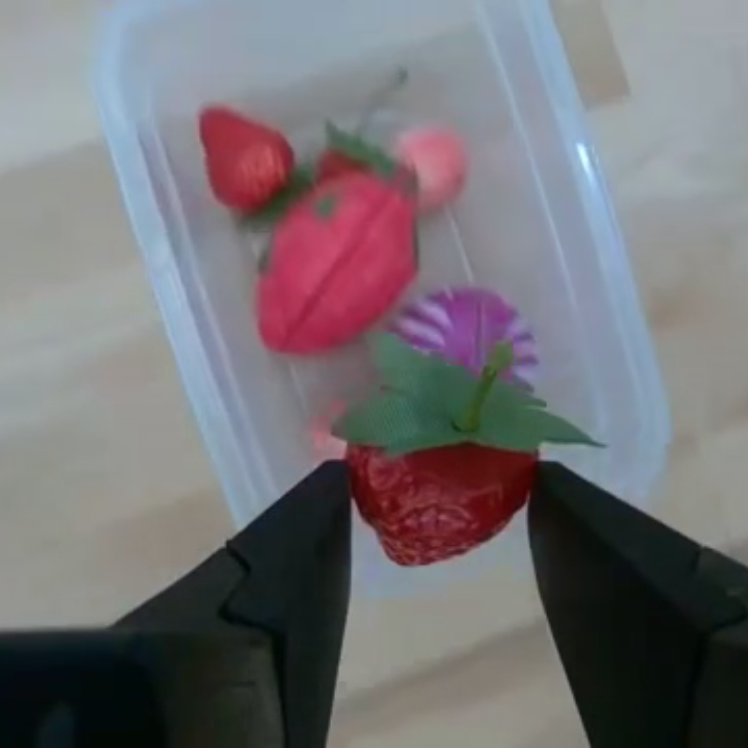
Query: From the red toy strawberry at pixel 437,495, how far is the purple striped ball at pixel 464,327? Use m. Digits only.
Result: 0.129
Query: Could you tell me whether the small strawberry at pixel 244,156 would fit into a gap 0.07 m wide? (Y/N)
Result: Y
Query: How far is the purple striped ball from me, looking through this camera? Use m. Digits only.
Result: 0.224
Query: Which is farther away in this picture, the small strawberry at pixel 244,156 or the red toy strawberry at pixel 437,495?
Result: small strawberry
